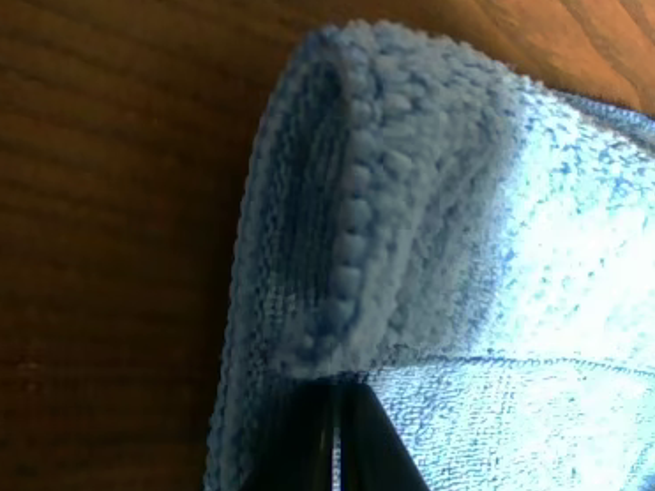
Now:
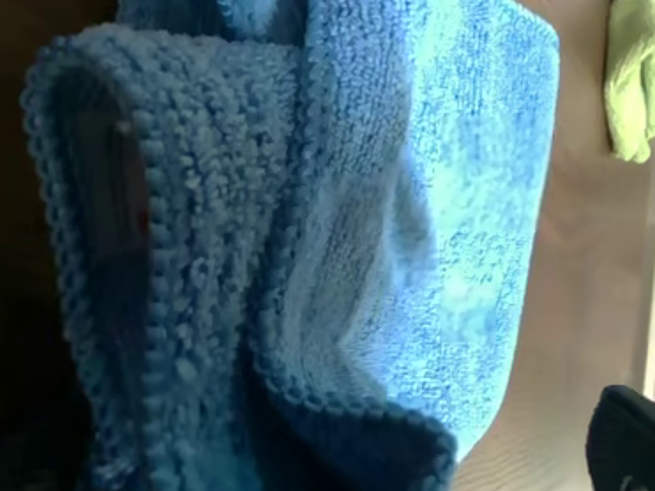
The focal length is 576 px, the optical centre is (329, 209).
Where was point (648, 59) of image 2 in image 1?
out of view
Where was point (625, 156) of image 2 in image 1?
out of view
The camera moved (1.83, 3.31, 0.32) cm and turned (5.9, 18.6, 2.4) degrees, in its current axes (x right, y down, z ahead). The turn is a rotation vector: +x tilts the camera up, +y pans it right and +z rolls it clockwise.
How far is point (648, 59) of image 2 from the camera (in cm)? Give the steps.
Match in image 1: out of view, so can't triangulate
Depth ≈ 46.0 cm
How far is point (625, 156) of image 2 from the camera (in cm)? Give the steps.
Match in image 1: out of view, so can't triangulate
Depth ≈ 51.2 cm
